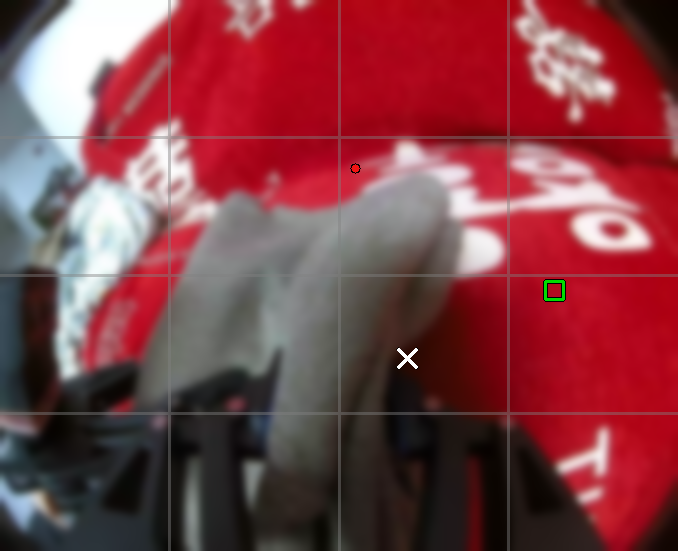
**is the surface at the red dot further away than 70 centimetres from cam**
no

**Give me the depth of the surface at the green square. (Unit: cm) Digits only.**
13.5

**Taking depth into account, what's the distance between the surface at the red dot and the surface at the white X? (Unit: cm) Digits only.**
32.2

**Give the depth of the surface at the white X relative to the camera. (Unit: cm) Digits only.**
15.5

